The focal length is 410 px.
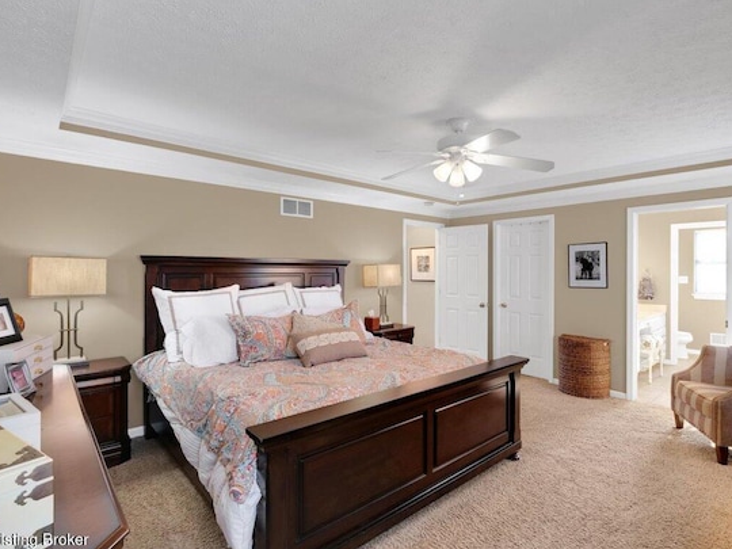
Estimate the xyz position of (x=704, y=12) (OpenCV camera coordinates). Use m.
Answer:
(1.49, -1.15, 1.79)

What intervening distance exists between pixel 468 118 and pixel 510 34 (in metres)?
0.99

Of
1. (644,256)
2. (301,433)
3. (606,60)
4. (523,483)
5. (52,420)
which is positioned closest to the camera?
(52,420)

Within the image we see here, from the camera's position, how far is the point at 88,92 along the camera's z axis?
8.39 feet

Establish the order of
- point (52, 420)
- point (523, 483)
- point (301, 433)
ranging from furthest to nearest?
point (523, 483)
point (301, 433)
point (52, 420)

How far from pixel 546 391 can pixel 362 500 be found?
3.54m

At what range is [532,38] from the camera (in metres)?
1.98

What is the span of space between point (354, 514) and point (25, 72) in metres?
2.75

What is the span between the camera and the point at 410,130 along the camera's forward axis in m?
3.20

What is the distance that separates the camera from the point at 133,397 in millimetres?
3541

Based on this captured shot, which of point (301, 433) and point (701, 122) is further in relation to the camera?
point (701, 122)

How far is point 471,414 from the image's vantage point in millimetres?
2744

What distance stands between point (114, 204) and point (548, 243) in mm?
4848

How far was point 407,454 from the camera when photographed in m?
2.35

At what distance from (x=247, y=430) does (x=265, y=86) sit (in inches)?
77.2

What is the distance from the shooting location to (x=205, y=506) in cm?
252

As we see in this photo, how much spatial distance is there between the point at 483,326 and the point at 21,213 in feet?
17.3

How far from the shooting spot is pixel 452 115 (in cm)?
290

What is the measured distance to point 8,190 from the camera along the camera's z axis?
300 centimetres

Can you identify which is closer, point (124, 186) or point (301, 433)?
point (301, 433)

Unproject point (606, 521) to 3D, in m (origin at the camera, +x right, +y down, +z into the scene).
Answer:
(1.40, 1.43, 2.36)

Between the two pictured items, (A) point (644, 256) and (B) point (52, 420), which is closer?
(B) point (52, 420)

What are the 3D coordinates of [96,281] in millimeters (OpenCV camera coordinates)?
(-1982, 50, 3044)
